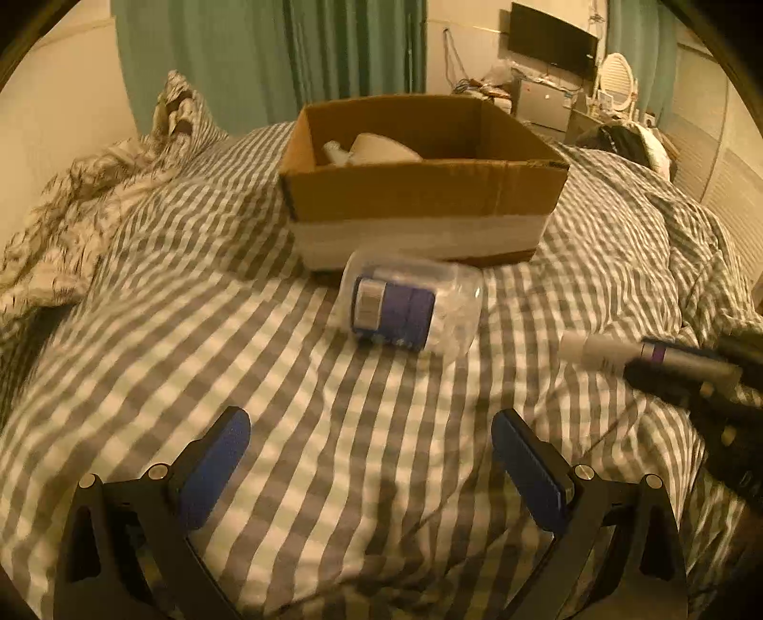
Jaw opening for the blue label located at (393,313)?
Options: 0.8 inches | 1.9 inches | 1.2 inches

1.9 inches

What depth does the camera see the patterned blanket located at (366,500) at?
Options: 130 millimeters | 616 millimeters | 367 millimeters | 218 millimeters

130 millimeters

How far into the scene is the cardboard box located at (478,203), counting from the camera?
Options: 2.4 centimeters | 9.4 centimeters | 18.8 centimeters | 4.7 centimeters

18.8 centimeters

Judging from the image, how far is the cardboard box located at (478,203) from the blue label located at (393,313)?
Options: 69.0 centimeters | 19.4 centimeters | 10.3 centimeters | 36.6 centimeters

10.3 centimeters

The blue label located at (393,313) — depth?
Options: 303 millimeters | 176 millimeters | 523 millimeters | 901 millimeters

176 millimeters

